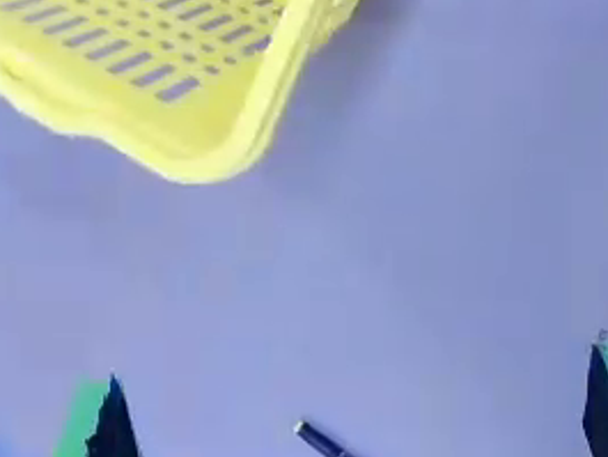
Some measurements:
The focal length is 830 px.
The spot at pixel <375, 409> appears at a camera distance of 51.3 cm.
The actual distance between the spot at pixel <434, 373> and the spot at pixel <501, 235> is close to 9.7 cm.
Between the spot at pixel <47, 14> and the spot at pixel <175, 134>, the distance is 9.6 cm.
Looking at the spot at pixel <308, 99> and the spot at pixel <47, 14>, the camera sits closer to the spot at pixel <47, 14>.
